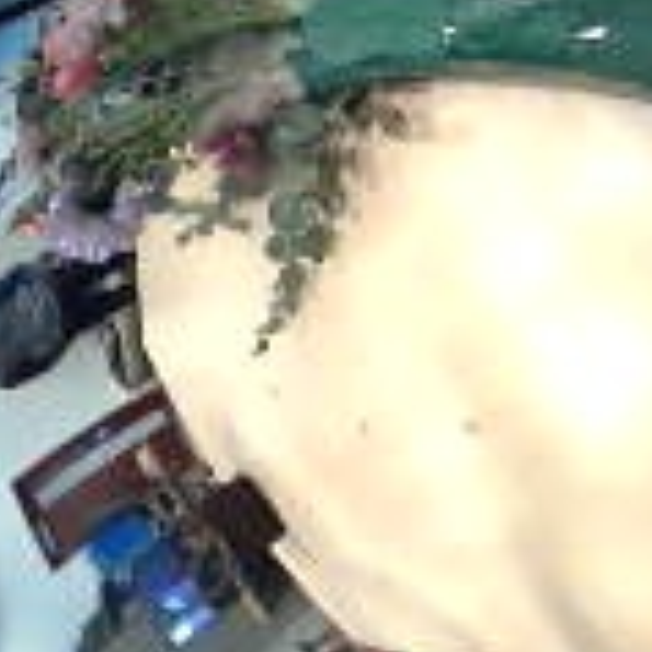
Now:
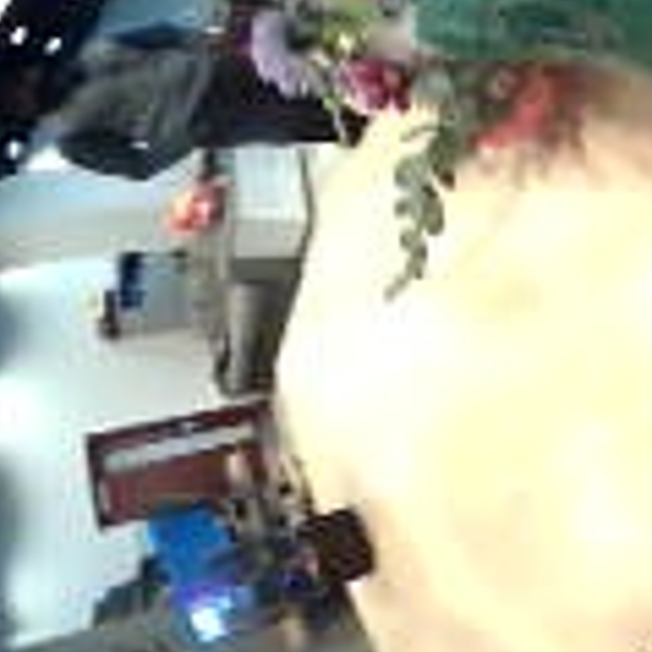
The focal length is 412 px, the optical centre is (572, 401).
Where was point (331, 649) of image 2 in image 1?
[295, 611]
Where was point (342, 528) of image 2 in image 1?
[245, 498]
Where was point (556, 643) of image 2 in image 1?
[457, 577]
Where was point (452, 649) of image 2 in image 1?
[376, 596]
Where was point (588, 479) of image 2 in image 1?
[427, 398]
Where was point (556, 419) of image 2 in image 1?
[376, 334]
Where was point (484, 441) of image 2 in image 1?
[321, 375]
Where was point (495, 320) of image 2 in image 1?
hidden
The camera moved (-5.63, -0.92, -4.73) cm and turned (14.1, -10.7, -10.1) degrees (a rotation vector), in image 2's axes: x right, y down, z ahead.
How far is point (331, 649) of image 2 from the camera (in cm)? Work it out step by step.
Same point in image 1: (295, 611)
Lens distortion: too large to triangulate
Estimated depth: about 222.6 cm
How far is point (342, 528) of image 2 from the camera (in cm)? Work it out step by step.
Same point in image 1: (245, 498)
Lens distortion: too large to triangulate
Estimated depth: about 57.7 cm
